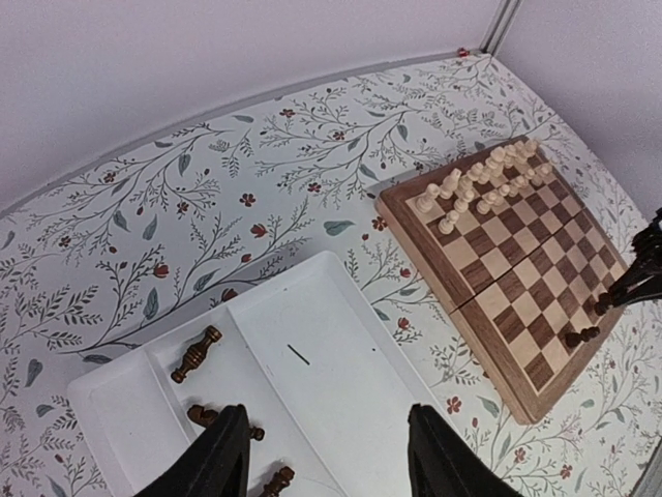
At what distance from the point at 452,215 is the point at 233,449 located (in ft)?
0.988

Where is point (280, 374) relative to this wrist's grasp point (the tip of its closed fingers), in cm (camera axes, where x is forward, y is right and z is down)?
(19.2, -4.1, 6.0)

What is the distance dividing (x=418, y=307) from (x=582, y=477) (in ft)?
0.939

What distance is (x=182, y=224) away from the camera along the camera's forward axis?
0.342 metres

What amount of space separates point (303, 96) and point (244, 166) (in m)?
0.147

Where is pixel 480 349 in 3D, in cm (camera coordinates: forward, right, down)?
(30.5, 14.5, 10.1)

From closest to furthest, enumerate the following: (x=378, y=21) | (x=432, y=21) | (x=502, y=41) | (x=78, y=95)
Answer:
(x=78, y=95), (x=378, y=21), (x=432, y=21), (x=502, y=41)

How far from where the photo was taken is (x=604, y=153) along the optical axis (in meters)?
0.525

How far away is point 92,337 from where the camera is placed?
0.273 metres

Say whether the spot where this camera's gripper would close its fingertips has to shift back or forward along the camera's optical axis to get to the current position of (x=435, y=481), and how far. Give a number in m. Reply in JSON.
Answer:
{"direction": "back", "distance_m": 0.024}

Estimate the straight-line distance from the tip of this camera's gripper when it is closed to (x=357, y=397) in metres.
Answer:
0.209

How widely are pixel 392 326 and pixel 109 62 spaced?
0.406m

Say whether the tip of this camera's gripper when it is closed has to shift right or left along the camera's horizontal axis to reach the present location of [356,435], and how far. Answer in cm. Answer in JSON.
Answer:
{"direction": "right", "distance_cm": 2.4}

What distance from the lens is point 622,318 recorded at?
36.2cm

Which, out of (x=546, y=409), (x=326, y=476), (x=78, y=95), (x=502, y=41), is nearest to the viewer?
(x=326, y=476)

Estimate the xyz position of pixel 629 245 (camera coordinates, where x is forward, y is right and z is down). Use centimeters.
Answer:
(42.8, 48.8, 0.4)

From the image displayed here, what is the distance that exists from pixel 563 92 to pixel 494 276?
50.7 cm

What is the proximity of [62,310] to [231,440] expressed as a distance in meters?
0.311

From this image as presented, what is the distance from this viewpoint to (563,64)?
53.2cm

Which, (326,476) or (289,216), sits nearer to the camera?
(326,476)

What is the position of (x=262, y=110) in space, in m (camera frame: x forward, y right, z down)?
(0.434, -0.086, -0.174)

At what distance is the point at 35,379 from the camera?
24.1 cm

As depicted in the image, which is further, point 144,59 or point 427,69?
point 427,69

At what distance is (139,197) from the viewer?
13.75 inches

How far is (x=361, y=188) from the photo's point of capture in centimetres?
39.3

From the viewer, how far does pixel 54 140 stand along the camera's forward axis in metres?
0.322
